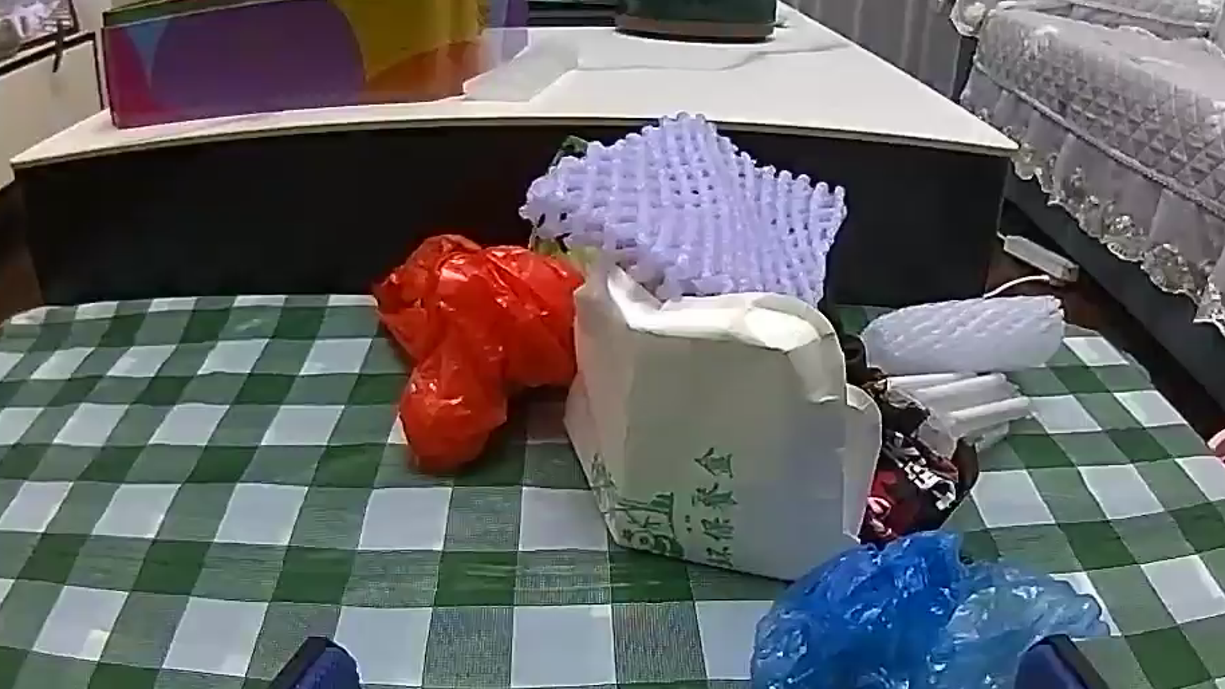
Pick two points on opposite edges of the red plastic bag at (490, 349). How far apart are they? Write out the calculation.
Physical size ≈ 7.1 cm
Endpoints: (467, 238), (505, 421)
Size in the image = √((505 − 467)² + (421 − 238)²) = 187 px
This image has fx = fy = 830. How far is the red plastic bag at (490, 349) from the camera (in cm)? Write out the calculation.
Depth = focal length × physical size ÷ size in the image = 830 × 7.1 ÷ 187 = 31.5 cm
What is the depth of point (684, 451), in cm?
25.2
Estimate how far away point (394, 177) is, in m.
0.39
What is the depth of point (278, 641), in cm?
22.9
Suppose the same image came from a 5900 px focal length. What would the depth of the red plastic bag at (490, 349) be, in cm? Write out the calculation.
Depth = focal length × physical size ÷ size in the image = 5900 × 7.1 ÷ 187 = 224.0 cm
